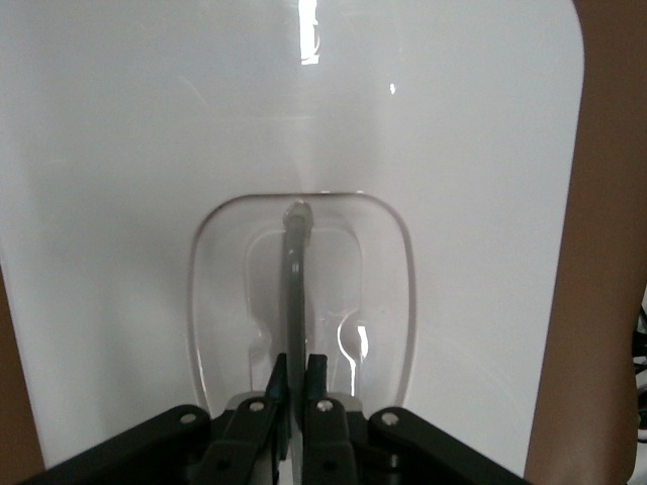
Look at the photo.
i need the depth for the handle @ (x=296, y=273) About 0.149 meters
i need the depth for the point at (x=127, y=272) About 0.198 meters
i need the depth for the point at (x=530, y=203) About 0.234 meters
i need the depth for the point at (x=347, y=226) About 0.191 meters
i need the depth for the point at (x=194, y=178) About 0.183 meters
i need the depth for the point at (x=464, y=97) About 0.205 meters
